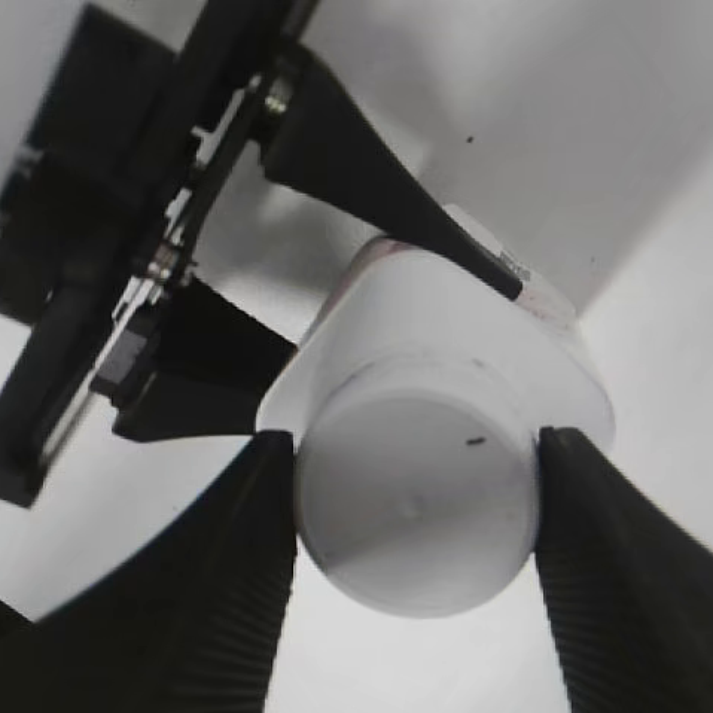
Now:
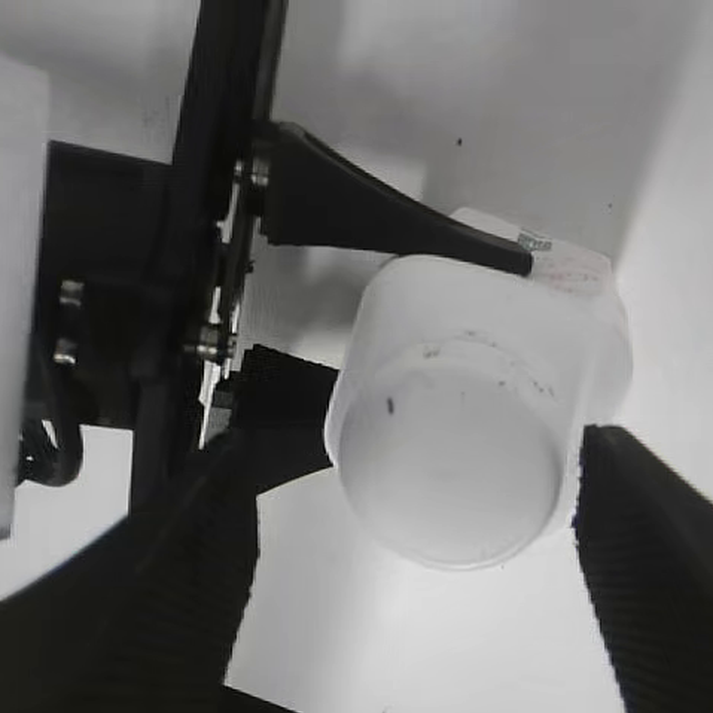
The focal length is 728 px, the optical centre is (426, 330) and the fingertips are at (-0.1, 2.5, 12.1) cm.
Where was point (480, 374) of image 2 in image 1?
[472, 405]
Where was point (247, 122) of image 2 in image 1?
[275, 35]
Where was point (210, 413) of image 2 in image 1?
[121, 335]
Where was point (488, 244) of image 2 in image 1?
[488, 260]
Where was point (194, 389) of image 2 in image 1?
[110, 302]
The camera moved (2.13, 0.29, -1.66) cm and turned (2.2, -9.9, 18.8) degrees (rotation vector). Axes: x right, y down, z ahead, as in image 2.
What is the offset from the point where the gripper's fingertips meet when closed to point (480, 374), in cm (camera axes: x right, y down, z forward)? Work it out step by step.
Match in image 1: (472, 405)
Lens distortion: small
Without the rotation = (472, 405) rotated by (-2.2, 9.9, -18.8) degrees = (627, 395)
Parallax in x = 627 - 480 = 147 px
Pixels from centre = 627 - 426 = 201 px
Depth = (focal length × move right - pixels from centre × move ahead) / parallax = (728 × 2.13 - 201 × (-1.66)) / 147 = (1550.64 - (-333.66)) / 147 = 1884.3 / 147 = 12.8 cm
Right of the camera = (x - centre x) × depth / focal length = (480 - 426) × 12.8 / 728 = 0.9 cm
Down from the camera = (y - centre y) × depth / focal length = (374 - 330) × 12.8 / 728 = 0.8 cm
From the fingertips = (right, down, depth) - fingertips = (0.9, 0.8, 12.8) - (-0.1, 2.5, 12.1) = (1.0, -1.7, 0.7) cm
Would closing now pinch that exact spot? maybe
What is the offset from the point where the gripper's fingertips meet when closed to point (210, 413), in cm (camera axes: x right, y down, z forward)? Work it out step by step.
Match in image 1: (121, 335)
Lens distortion: small
Without the rotation = (121, 335) rotated by (-2.2, 9.9, -18.8) degrees = (278, 435)
Parallax in x = 278 - 210 = 68 px
Pixels from centre = 278 - 426 = -148 px
Depth = (focal length × move right - pixels from centre × move ahead) / parallax = (728 × 2.13 - (-148) × (-1.66)) / 68 = (1550.64 - 245.68) / 68 = 1304.96 / 68 = 19.2 cm
Right of the camera = (x - centre x) × depth / focal length = (210 - 426) × 19.2 / 728 = -5.7 cm
Down from the camera = (y - centre y) × depth / focal length = (413 - 330) × 19.2 / 728 = 2.2 cm
From the fingertips = (right, down, depth) - fingertips = (-5.7, 2.2, 19.2) - (-0.1, 2.5, 12.1) = (-5.6, -0.3, 7.1) cm
Would closing now pinch that exact spot? no
